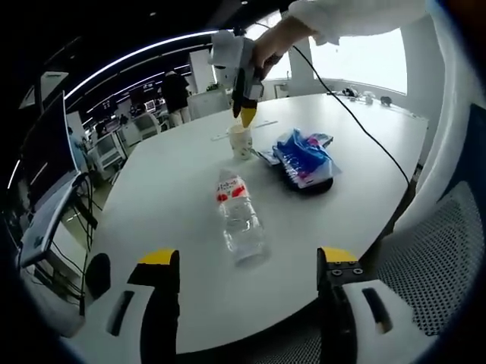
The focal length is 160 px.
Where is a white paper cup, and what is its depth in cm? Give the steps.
Position in the image: (240, 136)
Endpoints: (230, 144), (251, 140)
Span in pixels = sqrt((251 - 230)^2 + (144 - 140)^2) = 21 px
Actual span: about 5.3 cm
Distance from the camera = focal length * actual span / span in pixels = 160 * 5.3 / 21 = 40.4 cm
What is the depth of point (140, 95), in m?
2.419
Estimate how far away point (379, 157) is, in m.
0.330
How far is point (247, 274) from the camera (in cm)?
17.9
